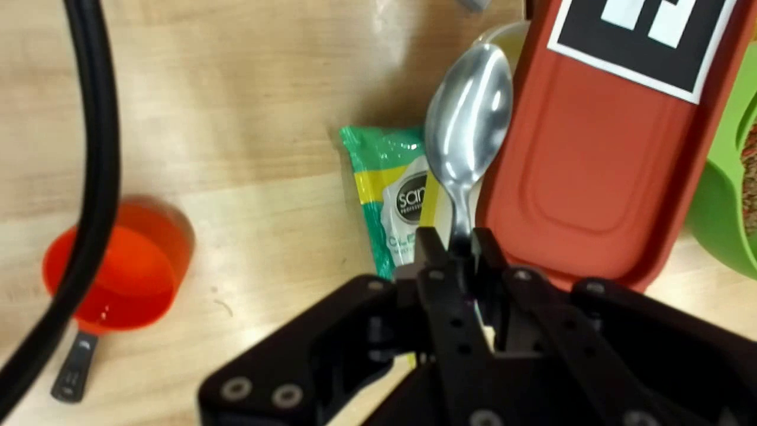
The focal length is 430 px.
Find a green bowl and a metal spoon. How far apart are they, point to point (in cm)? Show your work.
Green bowl: pixel (718, 207), depth ≈ 32.0 cm
Metal spoon: pixel (470, 116), depth ≈ 15.5 cm
Difference in the image plane ≈ 22.0 cm
Depth difference = 32.0 - 15.5 = 16.5 cm
Total distance = sqrt(difference in the image plane^2 + depth difference^2) = sqrt(22.0^2 + 16.5^2) = 27.5 cm
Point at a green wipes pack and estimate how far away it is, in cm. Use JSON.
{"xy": [379, 154], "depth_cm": 28.8}
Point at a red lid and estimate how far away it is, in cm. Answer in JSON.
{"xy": [582, 178], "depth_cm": 24.7}
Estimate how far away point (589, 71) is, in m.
0.234
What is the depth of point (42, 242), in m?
0.277
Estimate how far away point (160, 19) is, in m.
0.270
